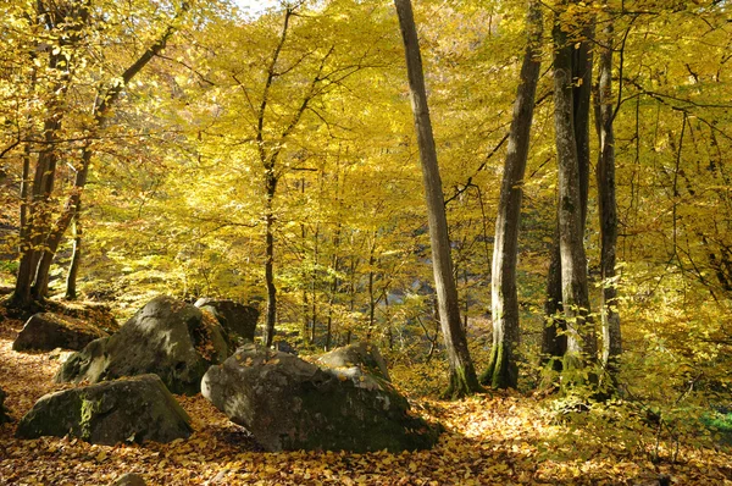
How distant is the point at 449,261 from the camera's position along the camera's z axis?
6.54 m

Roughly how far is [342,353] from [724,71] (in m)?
9.42

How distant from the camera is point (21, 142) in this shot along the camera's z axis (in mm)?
5012

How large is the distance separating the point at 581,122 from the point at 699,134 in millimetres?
3524

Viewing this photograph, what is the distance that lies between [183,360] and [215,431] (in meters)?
1.94

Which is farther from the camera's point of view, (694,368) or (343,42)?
(343,42)

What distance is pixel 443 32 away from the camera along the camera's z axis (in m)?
8.66

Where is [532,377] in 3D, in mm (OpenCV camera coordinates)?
(3415, 2765, 8547)

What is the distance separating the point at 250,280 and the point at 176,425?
225 inches

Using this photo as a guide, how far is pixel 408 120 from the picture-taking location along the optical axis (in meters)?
9.62

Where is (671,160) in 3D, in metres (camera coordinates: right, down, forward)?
(5.85, -1.58, 7.97)

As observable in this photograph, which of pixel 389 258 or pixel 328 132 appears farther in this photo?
pixel 389 258

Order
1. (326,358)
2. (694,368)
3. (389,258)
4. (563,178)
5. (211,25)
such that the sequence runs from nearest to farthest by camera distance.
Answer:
(694,368)
(563,178)
(326,358)
(211,25)
(389,258)

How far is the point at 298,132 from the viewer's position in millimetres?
8180

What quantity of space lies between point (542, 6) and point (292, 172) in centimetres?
552

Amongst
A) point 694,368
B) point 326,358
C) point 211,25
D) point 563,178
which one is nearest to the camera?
point 694,368

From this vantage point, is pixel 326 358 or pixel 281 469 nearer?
pixel 281 469

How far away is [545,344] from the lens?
7227mm

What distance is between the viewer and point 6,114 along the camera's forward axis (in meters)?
5.04

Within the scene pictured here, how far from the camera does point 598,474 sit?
3.91 meters

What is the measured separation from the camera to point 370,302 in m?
13.2

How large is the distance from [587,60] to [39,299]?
1310cm

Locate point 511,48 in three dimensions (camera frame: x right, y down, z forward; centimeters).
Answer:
(230, -307, 657)
